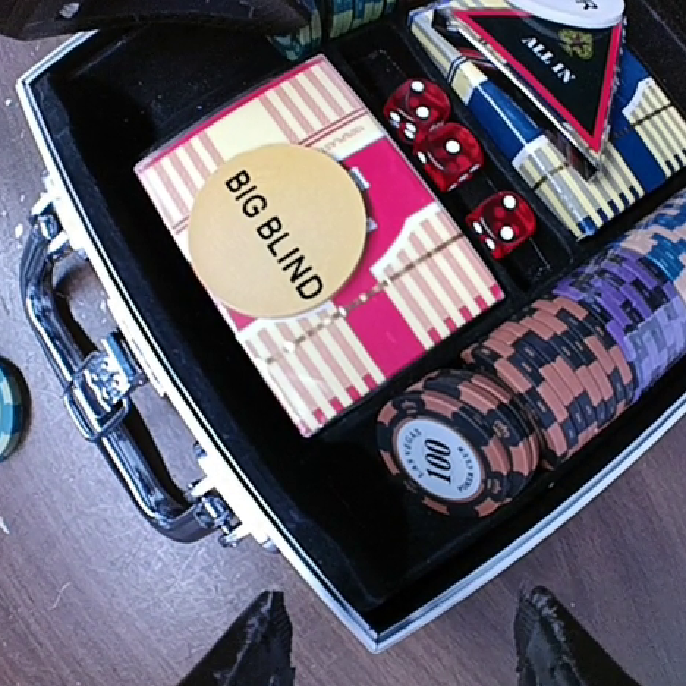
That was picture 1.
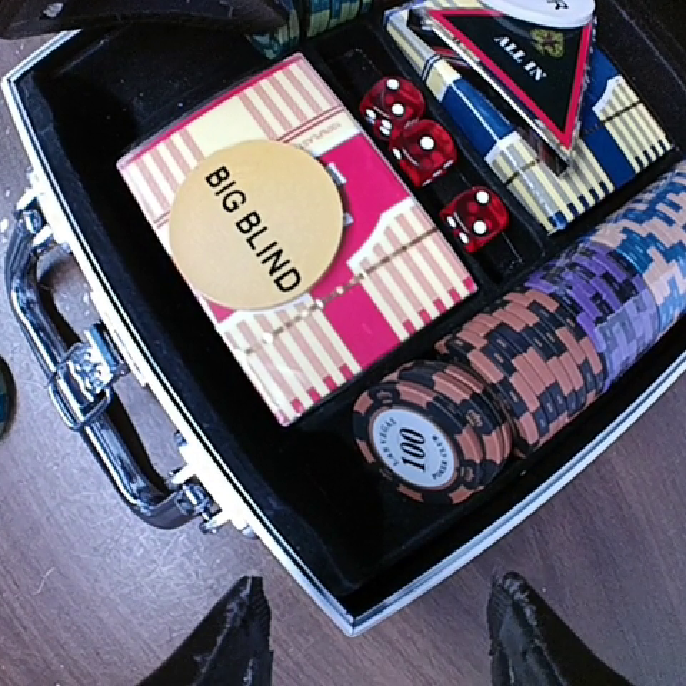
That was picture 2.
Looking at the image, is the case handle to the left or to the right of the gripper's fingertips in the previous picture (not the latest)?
left
